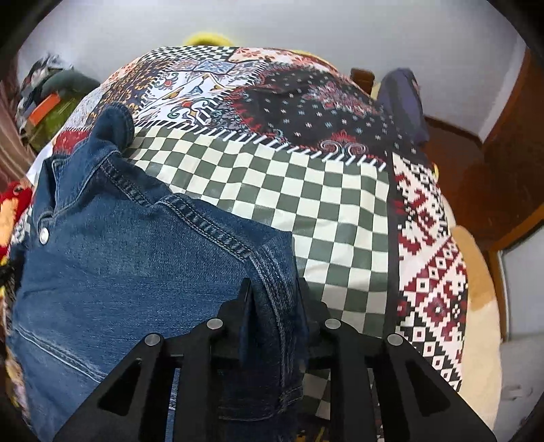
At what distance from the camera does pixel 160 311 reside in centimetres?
9.9

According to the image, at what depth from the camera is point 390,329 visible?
105 mm

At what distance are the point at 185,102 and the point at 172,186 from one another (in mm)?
118

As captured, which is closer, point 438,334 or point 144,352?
point 144,352

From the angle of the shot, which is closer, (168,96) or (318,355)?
(318,355)

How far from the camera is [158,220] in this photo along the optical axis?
12.4 cm

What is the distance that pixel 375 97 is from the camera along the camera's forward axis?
0.914 meters

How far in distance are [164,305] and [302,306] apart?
7.7 cm

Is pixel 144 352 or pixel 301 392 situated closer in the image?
pixel 144 352

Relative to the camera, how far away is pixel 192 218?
0.128 meters

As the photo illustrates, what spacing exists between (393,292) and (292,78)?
0.306 m

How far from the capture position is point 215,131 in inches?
7.03

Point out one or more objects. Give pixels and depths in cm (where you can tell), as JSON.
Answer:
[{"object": "metal snap button", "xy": [43, 235]}, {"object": "wooden floor", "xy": [476, 177]}, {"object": "dark blue bag", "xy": [403, 102], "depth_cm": 80.9}]

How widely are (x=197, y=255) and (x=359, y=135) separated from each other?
18.5 centimetres

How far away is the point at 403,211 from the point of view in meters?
0.146

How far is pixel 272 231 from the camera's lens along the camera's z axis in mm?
136

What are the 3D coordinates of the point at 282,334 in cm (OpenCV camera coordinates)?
(0.4, 5.0, 9.0)

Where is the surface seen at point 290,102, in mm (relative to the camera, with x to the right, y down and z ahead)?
(19, -148, 212)
